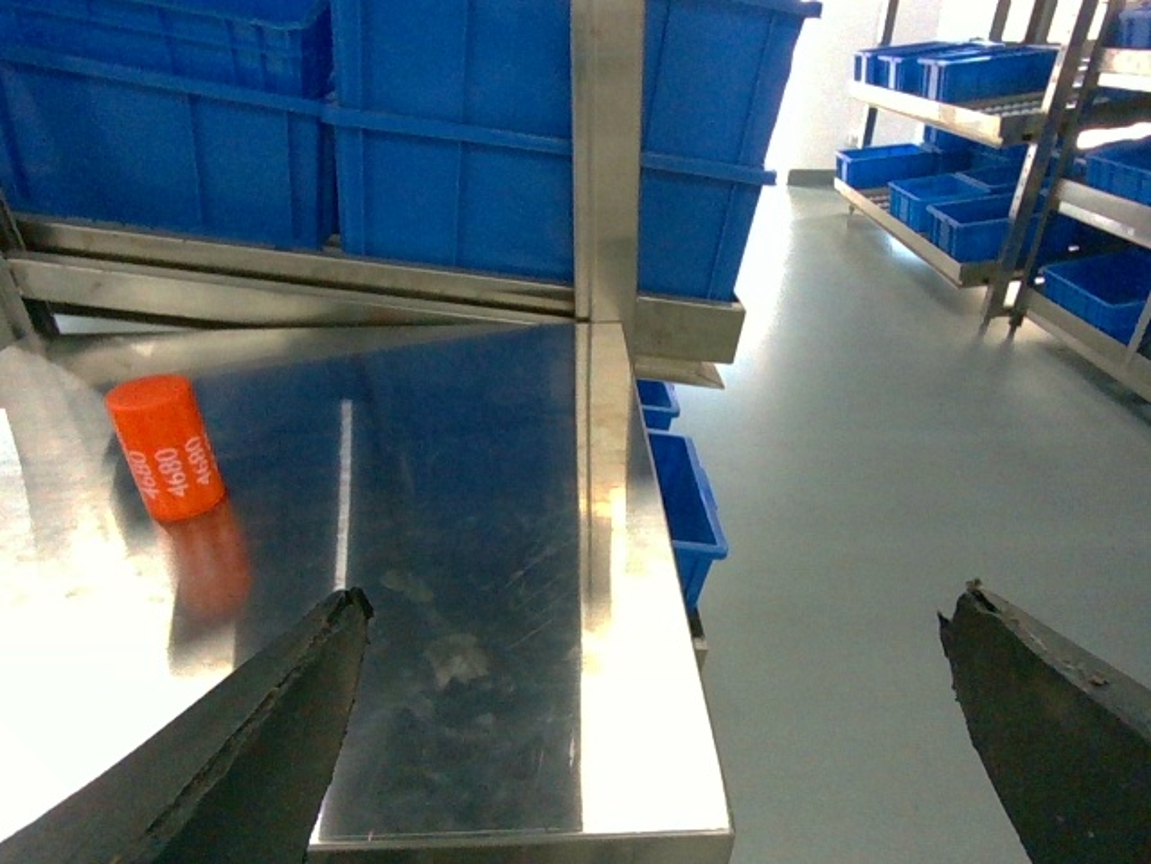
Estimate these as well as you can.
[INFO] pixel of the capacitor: column 168, row 449
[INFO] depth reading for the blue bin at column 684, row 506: 125.3 centimeters
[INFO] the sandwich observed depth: not visible
